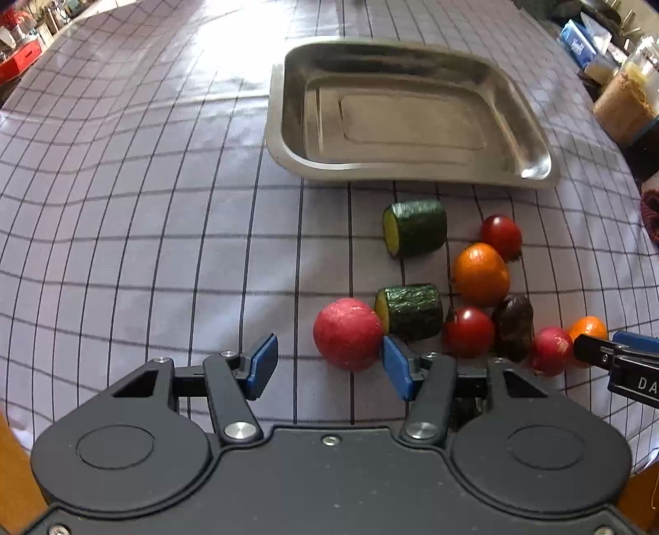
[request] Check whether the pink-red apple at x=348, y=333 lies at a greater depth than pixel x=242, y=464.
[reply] Yes
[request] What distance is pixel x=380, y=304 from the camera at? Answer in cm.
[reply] The z-distance from the camera to pixel x=380, y=304 is 18.4 centimetres.
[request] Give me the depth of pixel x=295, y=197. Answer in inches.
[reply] In camera coordinates, pixel x=295, y=197 has a depth of 8.8 inches.
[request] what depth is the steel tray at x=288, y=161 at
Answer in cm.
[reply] Along the camera's viewing axis, the steel tray at x=288, y=161 is 19.5 centimetres out.
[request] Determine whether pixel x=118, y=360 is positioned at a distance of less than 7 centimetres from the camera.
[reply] No
